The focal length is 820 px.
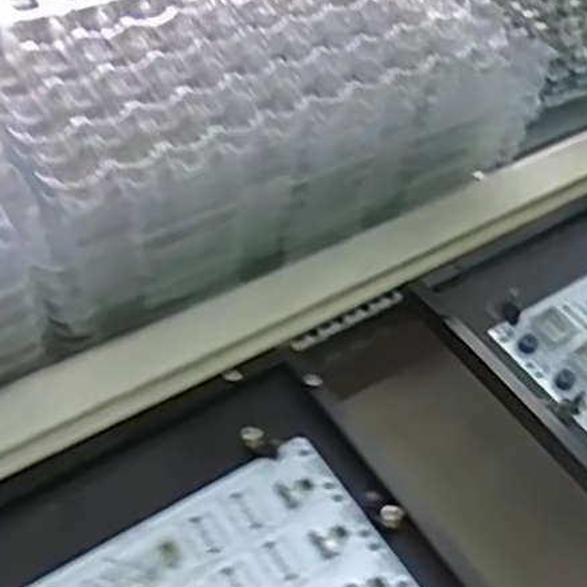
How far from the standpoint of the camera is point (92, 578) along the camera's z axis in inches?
14.85

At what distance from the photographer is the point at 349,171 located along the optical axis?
1.609 feet

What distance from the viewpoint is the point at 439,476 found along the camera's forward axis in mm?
535

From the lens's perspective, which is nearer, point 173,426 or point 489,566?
point 173,426

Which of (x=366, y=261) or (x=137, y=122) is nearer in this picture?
(x=137, y=122)

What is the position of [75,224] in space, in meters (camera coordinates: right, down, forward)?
(-0.108, -0.034, 0.410)

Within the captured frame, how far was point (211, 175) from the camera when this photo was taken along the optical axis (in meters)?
0.442

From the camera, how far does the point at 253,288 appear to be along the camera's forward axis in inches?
19.27

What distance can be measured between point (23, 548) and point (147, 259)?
0.150 metres

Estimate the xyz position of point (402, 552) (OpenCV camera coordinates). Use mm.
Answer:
(52, 124, 392)

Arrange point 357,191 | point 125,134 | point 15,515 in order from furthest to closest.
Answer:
point 357,191 → point 125,134 → point 15,515

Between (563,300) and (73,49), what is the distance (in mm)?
335

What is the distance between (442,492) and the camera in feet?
1.730

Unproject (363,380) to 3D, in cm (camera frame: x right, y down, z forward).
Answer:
(5.0, 6.3, 59.0)

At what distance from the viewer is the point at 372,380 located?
59.0 centimetres

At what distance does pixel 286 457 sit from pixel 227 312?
9.8cm

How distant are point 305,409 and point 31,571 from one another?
15.3 centimetres

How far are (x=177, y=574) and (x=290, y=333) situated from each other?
0.503 ft

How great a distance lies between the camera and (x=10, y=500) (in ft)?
1.299

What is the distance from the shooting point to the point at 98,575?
379 millimetres

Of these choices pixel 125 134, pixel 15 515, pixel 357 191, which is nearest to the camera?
pixel 15 515

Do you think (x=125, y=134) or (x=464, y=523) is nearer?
(x=125, y=134)

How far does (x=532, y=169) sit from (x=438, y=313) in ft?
0.582
